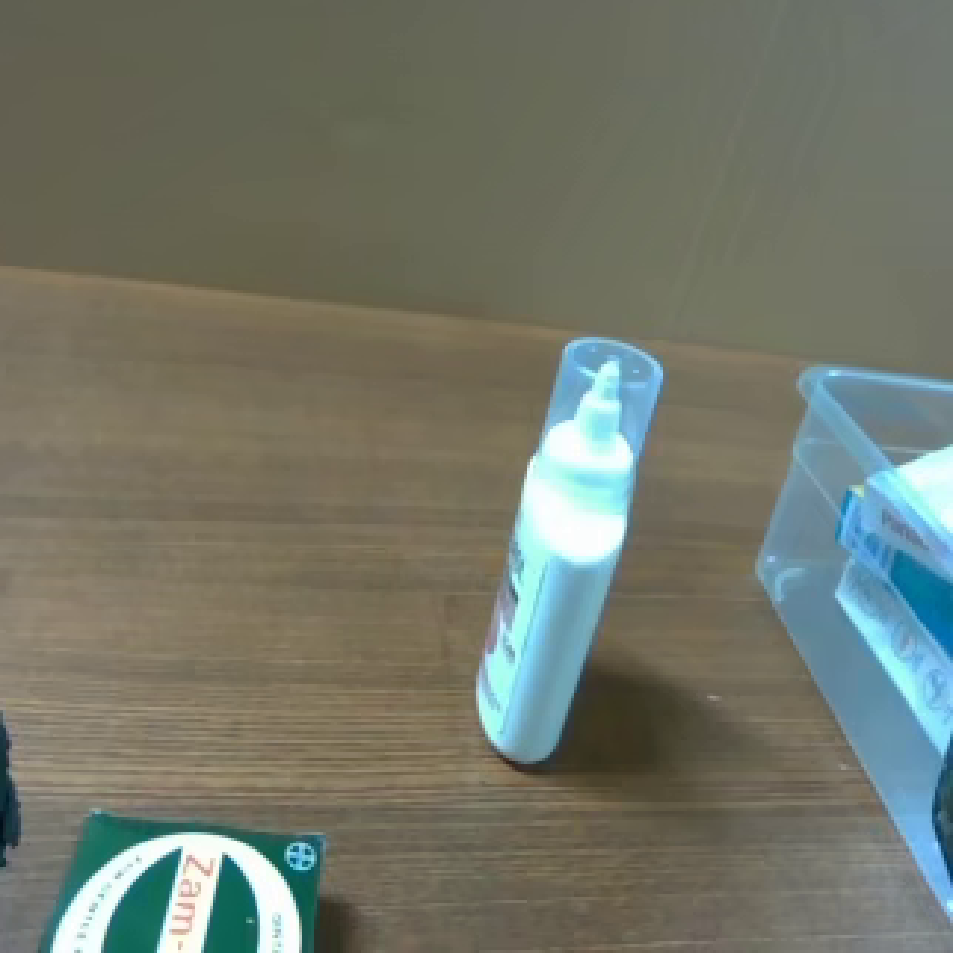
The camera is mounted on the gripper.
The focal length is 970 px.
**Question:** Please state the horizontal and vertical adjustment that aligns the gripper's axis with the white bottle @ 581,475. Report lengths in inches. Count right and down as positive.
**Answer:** (1.1, 2.5)

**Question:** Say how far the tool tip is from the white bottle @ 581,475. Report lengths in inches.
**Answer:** 7.2

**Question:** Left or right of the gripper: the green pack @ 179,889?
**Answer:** left

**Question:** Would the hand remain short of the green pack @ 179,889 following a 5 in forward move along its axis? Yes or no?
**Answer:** No

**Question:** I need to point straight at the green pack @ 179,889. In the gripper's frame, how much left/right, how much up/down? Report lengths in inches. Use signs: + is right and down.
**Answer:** (-2.8, 5.0)

